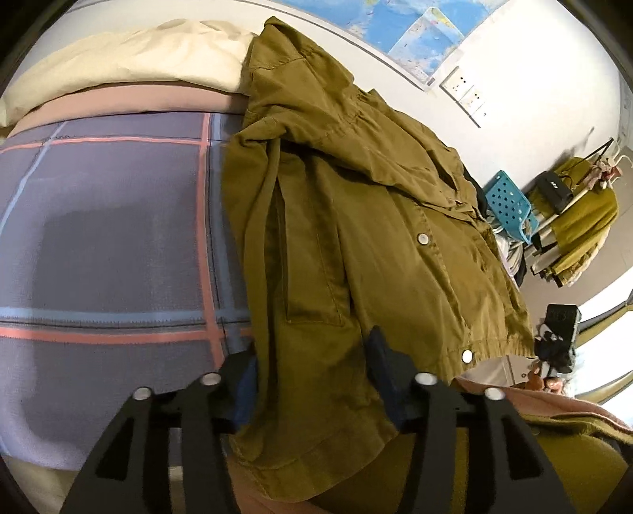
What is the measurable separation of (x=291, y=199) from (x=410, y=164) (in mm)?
200

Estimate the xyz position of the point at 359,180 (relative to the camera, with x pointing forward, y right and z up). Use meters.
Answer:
(0.201, 0.039, 0.075)

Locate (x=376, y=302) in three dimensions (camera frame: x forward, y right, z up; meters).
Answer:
(0.140, 0.037, -0.022)

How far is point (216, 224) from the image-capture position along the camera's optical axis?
0.14m

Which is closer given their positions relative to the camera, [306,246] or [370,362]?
[370,362]

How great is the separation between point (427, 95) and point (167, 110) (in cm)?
60.0

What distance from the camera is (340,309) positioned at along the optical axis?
0.13m

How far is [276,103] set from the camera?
0.16 m

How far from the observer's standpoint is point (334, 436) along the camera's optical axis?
94 millimetres

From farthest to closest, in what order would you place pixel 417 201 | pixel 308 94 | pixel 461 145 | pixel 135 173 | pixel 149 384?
1. pixel 461 145
2. pixel 417 201
3. pixel 308 94
4. pixel 135 173
5. pixel 149 384

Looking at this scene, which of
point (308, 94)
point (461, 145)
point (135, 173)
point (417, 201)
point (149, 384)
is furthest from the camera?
point (461, 145)

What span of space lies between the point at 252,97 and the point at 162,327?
0.20 meters

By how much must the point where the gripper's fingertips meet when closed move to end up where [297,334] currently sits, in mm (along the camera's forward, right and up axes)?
(-18, -8, 2)

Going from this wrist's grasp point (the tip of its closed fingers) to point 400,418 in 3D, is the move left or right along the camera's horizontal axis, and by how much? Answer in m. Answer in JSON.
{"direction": "right", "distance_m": 0.027}

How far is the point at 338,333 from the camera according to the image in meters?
0.12

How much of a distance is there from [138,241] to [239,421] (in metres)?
0.11

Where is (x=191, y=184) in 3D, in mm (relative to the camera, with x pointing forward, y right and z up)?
(148, -89, 58)

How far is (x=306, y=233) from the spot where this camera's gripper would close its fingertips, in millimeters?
56

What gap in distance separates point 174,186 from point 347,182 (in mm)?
134

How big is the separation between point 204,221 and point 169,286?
5.0cm

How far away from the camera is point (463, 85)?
41.8 centimetres

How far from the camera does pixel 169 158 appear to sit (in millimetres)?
148

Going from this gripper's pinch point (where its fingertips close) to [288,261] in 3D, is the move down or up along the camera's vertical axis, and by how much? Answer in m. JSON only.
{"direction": "up", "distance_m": 0.037}

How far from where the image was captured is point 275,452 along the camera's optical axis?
83mm

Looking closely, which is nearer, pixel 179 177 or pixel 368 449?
pixel 368 449

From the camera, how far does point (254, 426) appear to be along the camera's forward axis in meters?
0.09

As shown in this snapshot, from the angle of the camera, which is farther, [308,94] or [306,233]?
[308,94]
